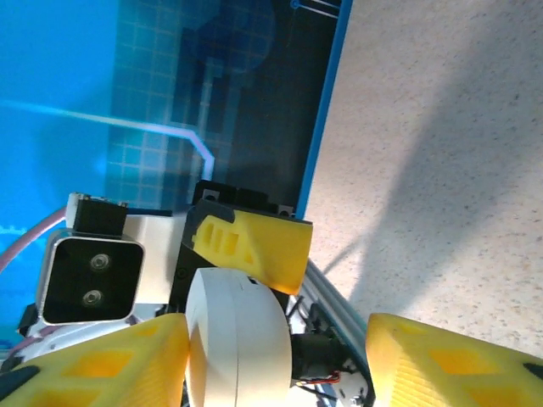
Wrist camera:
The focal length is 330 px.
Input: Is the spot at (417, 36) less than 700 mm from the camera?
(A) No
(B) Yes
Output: B
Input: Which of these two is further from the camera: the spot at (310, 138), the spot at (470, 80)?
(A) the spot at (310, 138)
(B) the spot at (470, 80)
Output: A
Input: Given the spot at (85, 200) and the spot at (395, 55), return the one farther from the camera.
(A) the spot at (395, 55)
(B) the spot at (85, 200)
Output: A
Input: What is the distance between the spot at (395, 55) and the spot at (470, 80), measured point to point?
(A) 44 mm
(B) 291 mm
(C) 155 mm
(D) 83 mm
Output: C
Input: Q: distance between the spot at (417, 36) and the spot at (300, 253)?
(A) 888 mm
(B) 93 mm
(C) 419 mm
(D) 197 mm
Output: C
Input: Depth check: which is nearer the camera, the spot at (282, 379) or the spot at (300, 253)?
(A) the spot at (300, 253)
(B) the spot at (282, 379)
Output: B
